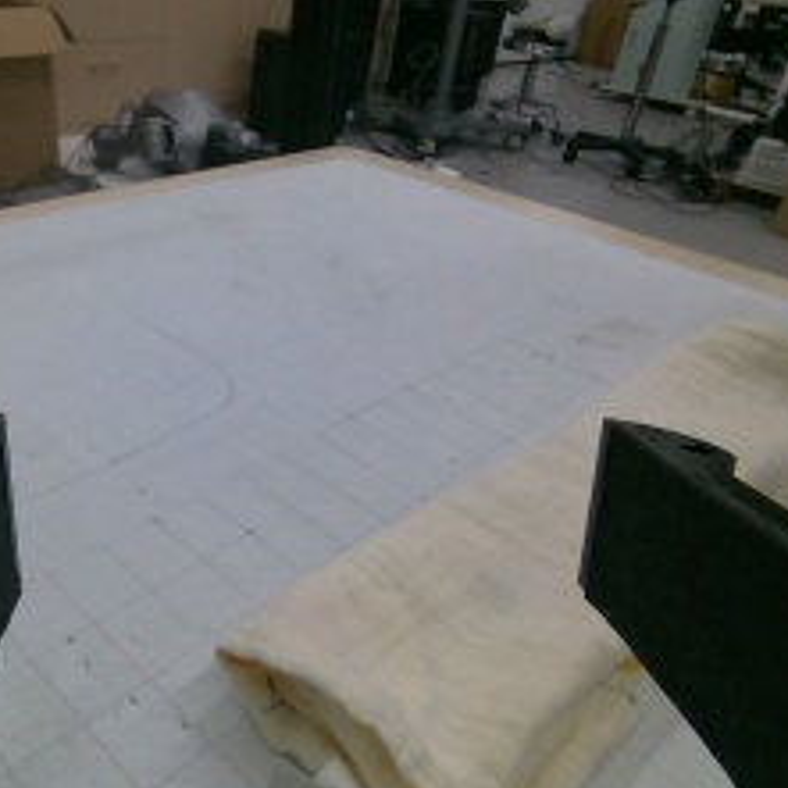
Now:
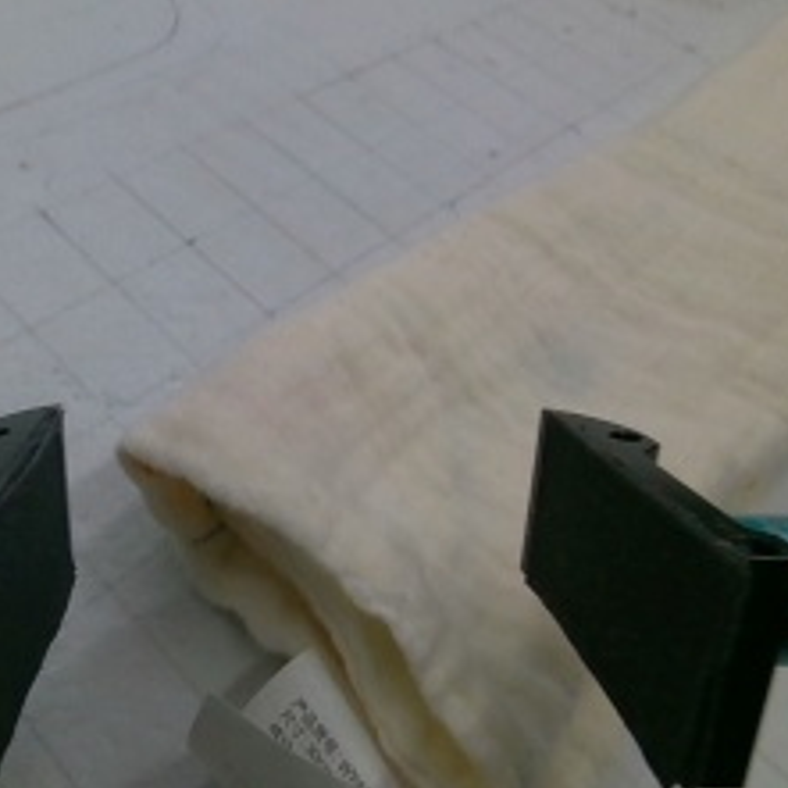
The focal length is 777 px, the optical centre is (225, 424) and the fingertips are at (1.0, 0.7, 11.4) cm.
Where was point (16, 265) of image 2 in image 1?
[141, 551]
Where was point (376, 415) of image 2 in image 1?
[372, 628]
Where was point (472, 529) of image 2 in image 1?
[440, 697]
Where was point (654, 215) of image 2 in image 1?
[554, 496]
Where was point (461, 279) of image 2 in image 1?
[424, 544]
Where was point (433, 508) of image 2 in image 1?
[414, 685]
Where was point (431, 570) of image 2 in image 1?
[411, 719]
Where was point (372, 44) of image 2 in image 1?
[365, 395]
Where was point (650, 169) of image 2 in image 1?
[552, 466]
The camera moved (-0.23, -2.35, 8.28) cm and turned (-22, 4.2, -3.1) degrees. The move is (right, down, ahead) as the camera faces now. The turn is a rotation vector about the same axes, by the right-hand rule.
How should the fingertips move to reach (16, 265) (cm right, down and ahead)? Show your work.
Same point in image 1: (141, 551)
Lens distortion: small
Without the rotation = (141, 551) rotated by (22, -4.2, 3.1) degrees = (82, 242)
Parallax in x = 82 - 16 = 66 px
Pixels from centre = 82 - 225 = -143 px
Depth = (focal length * move right - pixels from centre * move ahead) / parallax = (777 * (-0.23) - (-143) * 8.28) / 66 = (-178.71 - (-1184.04)) / 66 = 1005.33 / 66 = 15.2 cm
Right of the camera = (x - centre x) * depth / focal length = (16 - 225) * 15.2 / 777 = -4.1 cm
Down from the camera = (y - centre y) * depth / focal length = (265 - 424) * 15.2 / 777 = -3.1 cm
From the fingertips = (right, down, depth) - fingertips = (-4.1, -3.1, 15.2) - (1.0, 0.7, 11.4) = (-5.1, -3.8, 3.8) cm
Would the fingertips close on that exact spot? no
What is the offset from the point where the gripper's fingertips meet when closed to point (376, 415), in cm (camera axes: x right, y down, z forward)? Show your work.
Same point in image 1: (372, 628)
Lens distortion: small
Without the rotation = (372, 628) rotated by (22, -4.2, 3.1) degrees = (307, 330)
Parallax in y = 330 - 415 = -85 px
Pixels from centre = 330 - 424 = -94 px
Depth = (focal length * move down - pixels from centre * move ahead) / parallax = (777 * (-2.35) - (-94) * 8.28) / (-85) = (-1825.95 - (-778.32)) / (-85) = -1047.63 / (-85) = 12.3 cm
Right of the camera = (x - centre x) * depth / focal length = (376 - 225) * 12.3 / 777 = 2.4 cm
Down from the camera = (y - centre y) * depth / focal length = (415 - 424) * 12.3 / 777 = -0.1 cm
From the fingertips = (right, down, depth) - fingertips = (2.4, -0.1, 12.3) - (1.0, 0.7, 11.4) = (1.4, -0.8, 0.9) cm
Would the fingertips close on that exact spot? maybe
